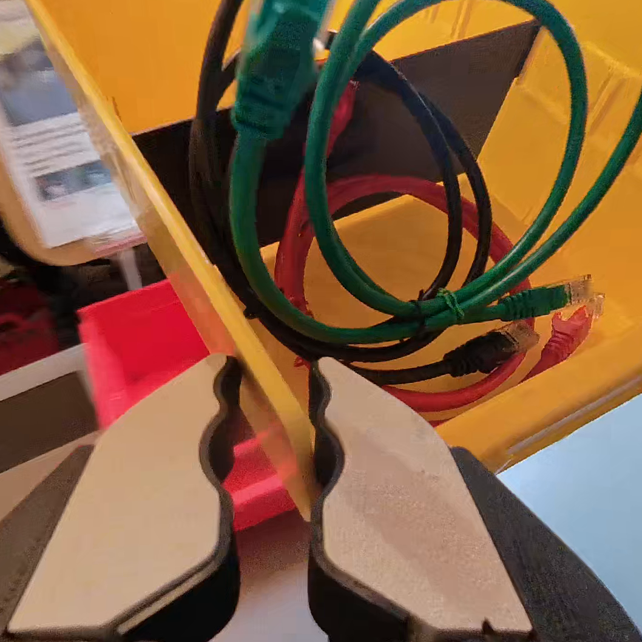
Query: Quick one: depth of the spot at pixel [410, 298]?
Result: The depth is 249 mm.
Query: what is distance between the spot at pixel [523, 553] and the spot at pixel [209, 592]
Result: Just about 47 mm.
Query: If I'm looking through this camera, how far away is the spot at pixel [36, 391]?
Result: Looks like 562 mm.
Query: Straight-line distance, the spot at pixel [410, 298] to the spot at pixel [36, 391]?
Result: Around 513 mm, point to point.
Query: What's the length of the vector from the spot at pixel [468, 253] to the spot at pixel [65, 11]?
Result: ~236 mm
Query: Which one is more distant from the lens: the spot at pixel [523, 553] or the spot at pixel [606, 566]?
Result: The spot at pixel [606, 566] is more distant.
